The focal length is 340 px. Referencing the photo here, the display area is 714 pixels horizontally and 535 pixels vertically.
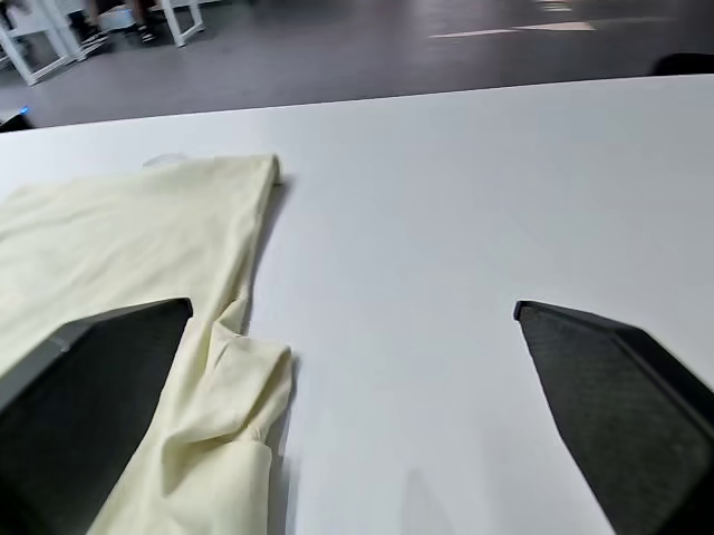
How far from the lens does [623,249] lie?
0.760ft

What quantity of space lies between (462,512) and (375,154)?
12.36 inches

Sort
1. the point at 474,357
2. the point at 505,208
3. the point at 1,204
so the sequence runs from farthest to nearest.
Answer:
the point at 1,204 > the point at 505,208 > the point at 474,357

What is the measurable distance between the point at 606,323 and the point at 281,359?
0.562 feet

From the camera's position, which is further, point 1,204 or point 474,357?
point 1,204

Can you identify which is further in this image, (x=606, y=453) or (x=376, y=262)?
(x=376, y=262)

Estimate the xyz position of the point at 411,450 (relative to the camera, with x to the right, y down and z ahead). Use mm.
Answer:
(27, 80, 165)

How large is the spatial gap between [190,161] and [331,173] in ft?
0.569

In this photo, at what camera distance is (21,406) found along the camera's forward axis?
0.158 feet

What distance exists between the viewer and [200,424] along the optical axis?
184 mm

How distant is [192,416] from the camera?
18.7cm

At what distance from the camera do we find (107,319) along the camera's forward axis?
2.72 inches

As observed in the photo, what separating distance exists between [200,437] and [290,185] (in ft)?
0.779

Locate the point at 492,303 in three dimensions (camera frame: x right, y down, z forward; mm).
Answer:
(86, 11, 216)

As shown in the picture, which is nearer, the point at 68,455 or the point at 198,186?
the point at 68,455

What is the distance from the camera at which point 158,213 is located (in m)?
0.329

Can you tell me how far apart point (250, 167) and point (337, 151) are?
0.309ft

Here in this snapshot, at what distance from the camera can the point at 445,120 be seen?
1.250 feet

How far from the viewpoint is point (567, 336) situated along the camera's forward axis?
7.6 centimetres

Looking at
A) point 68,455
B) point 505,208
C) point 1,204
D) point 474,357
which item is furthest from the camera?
point 1,204

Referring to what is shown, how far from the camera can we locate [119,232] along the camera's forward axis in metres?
0.315

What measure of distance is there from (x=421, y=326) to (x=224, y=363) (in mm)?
123

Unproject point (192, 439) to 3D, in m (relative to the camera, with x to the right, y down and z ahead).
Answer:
(-0.086, 0.080, 0.178)
